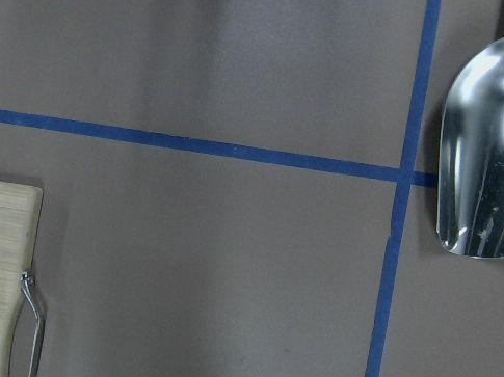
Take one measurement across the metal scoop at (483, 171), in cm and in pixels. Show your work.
Actual span ~ 13.8 cm
Opposite edges: (483, 49), (483, 258)
Span in pixels = 258 - 49 = 209 px
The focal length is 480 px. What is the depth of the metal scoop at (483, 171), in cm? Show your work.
Distance = focal length * actual span / span in pixels = 480 * 13.8 / 209 = 31.7 cm
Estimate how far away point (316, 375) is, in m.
0.344
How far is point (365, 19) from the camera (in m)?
0.345
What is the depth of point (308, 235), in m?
0.346
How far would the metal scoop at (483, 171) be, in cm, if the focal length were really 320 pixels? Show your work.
Distance = focal length * actual span / span in pixels = 320 * 13.8 / 209 = 21.1 cm
